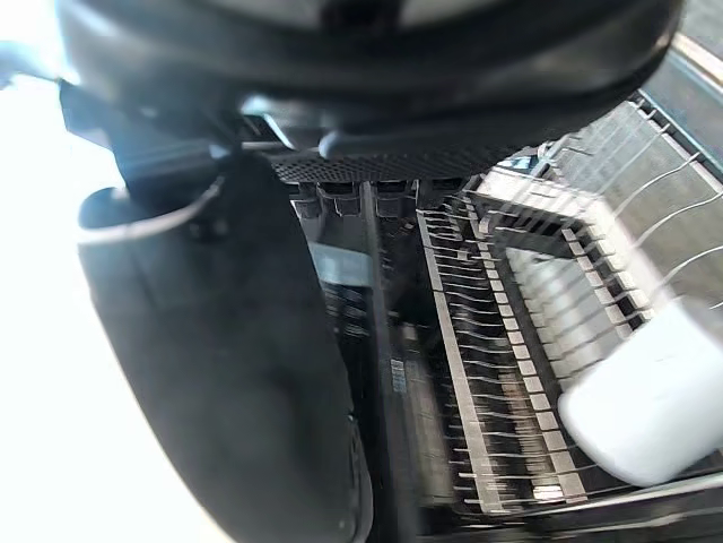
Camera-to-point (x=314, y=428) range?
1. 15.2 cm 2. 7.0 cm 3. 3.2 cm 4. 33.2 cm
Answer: 2
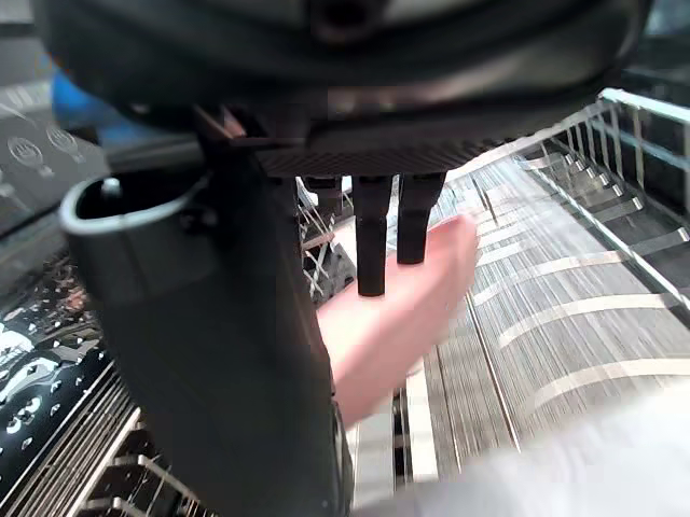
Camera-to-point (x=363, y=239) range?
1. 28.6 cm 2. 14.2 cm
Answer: 2
